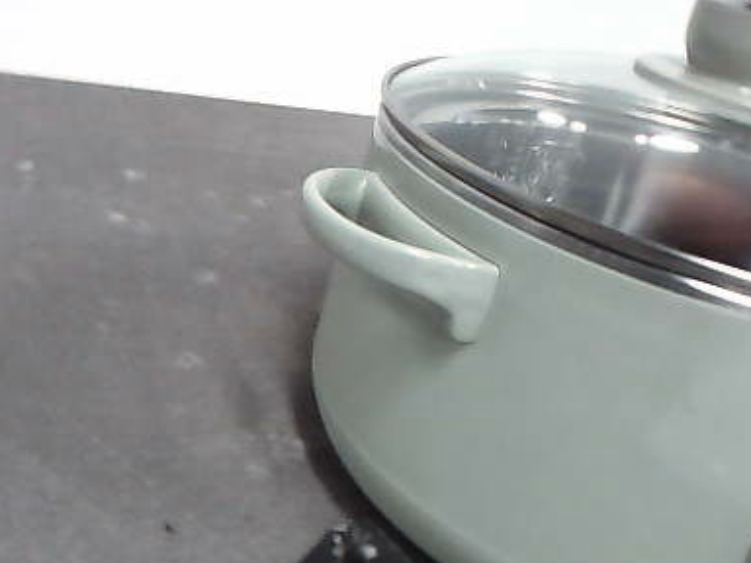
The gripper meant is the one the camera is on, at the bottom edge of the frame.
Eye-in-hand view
fingertip-to-pot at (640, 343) distance - 12 centimeters
